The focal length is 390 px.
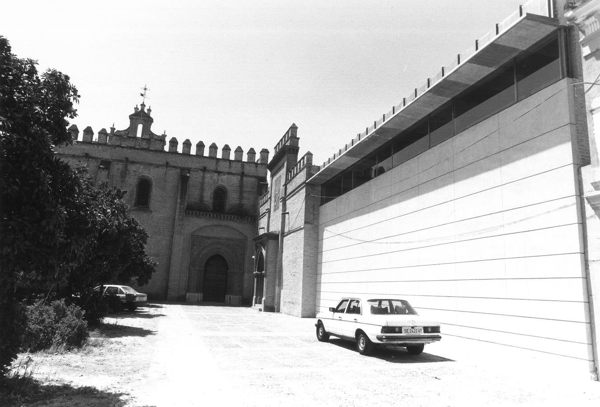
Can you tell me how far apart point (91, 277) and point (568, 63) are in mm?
14376

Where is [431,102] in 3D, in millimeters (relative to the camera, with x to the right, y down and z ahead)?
(4509, -3457, 13297)

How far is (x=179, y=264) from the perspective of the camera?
32.3 meters

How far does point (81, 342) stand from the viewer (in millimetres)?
9430

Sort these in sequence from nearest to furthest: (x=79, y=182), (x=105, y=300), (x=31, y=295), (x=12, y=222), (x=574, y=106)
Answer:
1. (x=12, y=222)
2. (x=79, y=182)
3. (x=574, y=106)
4. (x=31, y=295)
5. (x=105, y=300)

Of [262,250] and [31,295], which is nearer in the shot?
[31,295]

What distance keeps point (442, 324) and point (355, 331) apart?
326 centimetres

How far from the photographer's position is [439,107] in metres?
13.5

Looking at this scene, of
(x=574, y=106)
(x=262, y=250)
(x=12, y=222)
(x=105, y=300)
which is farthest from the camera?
(x=262, y=250)

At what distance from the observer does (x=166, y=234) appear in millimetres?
32719

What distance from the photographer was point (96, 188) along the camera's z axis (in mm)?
13164

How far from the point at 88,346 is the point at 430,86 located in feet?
40.4

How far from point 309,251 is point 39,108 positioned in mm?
18097

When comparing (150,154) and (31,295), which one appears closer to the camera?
(31,295)

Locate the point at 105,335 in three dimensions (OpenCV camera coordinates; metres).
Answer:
(-5.81, 3.93, 11.60)

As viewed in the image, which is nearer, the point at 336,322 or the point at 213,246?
the point at 336,322

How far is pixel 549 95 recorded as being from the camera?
361 inches

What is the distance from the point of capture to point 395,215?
50.2 feet

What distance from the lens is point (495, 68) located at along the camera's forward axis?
1110cm

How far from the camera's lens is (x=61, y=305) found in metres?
9.76

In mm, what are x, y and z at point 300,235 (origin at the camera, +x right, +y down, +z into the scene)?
(14, 1953, 23484)

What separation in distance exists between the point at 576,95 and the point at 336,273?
13466 millimetres

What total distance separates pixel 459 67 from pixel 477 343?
771 cm
